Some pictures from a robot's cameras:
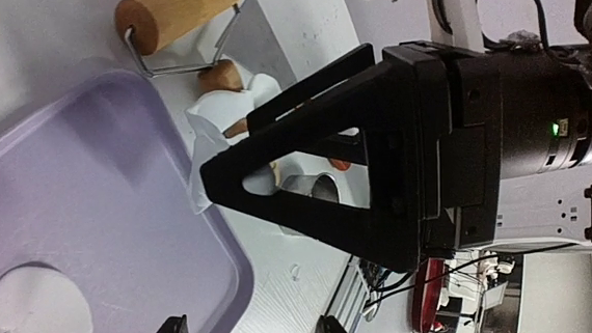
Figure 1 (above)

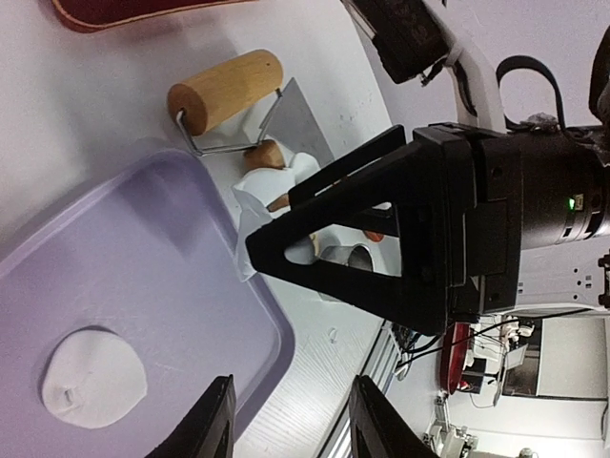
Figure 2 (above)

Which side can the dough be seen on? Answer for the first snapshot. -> Left
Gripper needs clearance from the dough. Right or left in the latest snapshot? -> Right
